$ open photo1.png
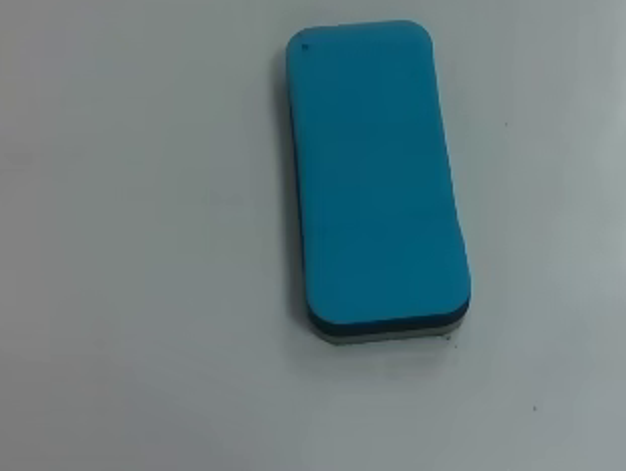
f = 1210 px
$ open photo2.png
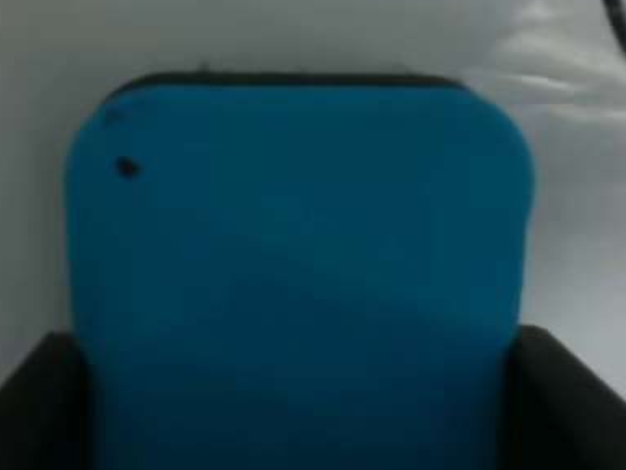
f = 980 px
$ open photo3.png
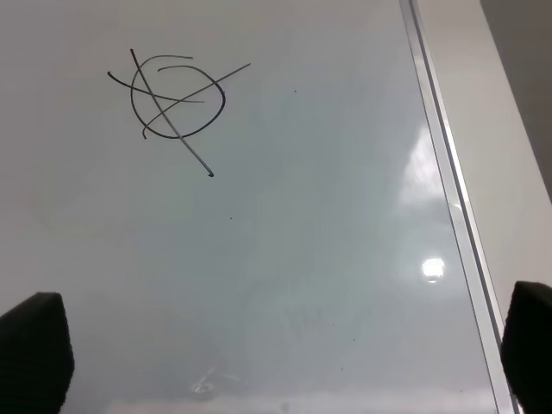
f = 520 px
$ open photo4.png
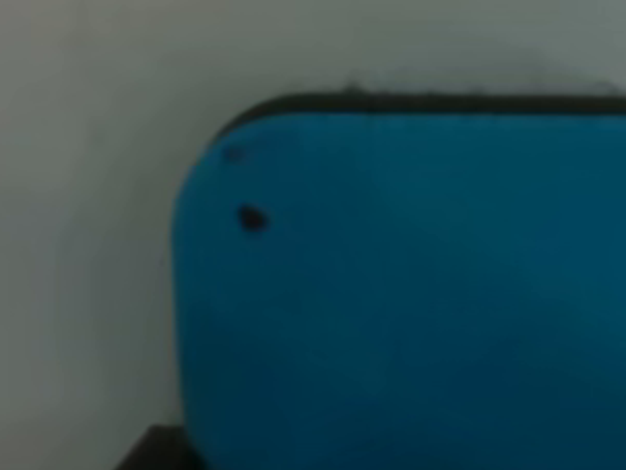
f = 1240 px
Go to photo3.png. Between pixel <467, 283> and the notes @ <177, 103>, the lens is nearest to pixel <467, 283>.
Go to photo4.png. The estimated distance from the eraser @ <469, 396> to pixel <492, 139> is 2.7 cm.
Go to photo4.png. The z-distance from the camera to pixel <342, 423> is 12.8 cm.
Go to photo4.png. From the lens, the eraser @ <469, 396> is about 12.7 cm away.
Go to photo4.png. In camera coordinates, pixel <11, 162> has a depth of 13.9 cm.
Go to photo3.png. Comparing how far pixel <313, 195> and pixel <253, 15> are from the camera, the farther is pixel <253, 15>.
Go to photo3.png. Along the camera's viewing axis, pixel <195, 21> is 54.8 cm out.
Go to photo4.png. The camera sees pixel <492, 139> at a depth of 12.1 cm.
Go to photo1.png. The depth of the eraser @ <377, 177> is 42.8 cm.
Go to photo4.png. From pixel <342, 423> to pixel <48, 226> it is 4.0 cm.
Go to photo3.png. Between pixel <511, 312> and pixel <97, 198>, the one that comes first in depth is pixel <511, 312>.
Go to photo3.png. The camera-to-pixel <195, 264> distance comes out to 40.1 cm.
